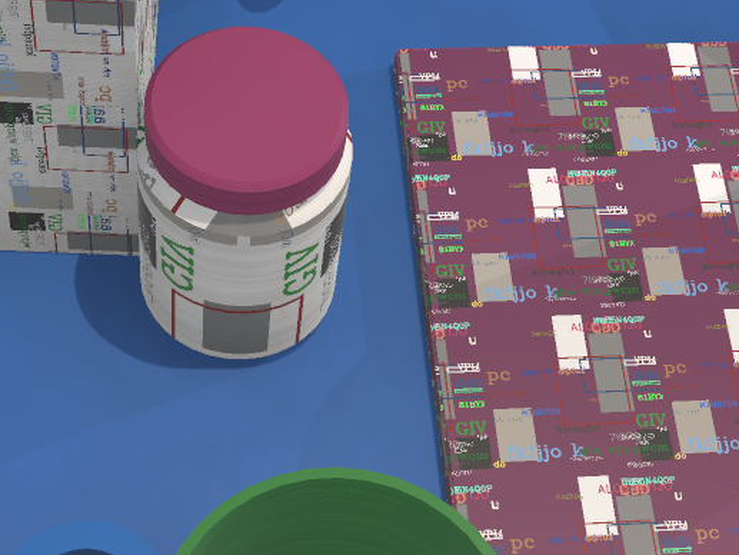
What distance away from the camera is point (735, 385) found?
1.932ft

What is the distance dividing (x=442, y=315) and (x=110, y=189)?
0.11 meters

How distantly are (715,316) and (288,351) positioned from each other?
0.14 m

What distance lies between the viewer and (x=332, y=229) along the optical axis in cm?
54.8

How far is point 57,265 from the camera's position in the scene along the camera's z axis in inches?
23.68

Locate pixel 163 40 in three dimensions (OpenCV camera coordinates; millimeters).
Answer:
(-70, -81, 651)

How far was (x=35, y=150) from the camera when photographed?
1.822 ft

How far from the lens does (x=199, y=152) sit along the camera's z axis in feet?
1.68

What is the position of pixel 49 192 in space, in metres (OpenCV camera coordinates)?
(-0.096, -0.026, 0.574)

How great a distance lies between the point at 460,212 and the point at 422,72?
2.23 inches

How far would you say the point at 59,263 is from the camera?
60.2 cm

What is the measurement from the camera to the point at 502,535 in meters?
0.56

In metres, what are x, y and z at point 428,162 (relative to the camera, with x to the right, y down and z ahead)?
(0.019, -0.038, 0.622)

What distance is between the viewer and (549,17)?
67.1cm

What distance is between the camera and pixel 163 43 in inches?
25.61
